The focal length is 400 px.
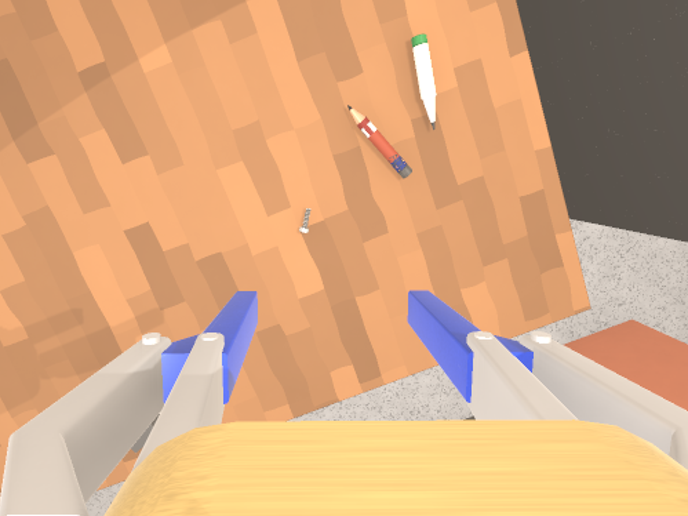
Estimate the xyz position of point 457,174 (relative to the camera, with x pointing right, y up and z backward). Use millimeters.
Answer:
(129, 97, -465)

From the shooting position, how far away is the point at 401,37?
421mm

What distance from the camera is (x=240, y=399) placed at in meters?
0.495

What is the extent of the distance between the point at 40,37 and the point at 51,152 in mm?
115

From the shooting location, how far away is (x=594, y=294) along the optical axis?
161.8cm

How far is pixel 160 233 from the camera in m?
0.434

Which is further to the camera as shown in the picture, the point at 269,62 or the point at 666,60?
the point at 666,60

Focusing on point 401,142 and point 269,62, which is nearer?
point 269,62

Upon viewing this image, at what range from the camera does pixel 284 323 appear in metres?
0.480

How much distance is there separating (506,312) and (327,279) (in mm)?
228

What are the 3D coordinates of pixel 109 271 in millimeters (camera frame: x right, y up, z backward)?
(-270, -15, -436)

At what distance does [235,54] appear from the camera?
401 mm

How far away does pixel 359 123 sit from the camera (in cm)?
42.4

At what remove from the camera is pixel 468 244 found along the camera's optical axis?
48.7 centimetres

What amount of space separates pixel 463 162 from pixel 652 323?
5.441 feet

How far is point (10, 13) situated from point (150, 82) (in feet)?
0.494

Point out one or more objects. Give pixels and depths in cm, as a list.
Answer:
- marker (381, 144): 43.1 cm
- bolt (305, 221): 44.6 cm
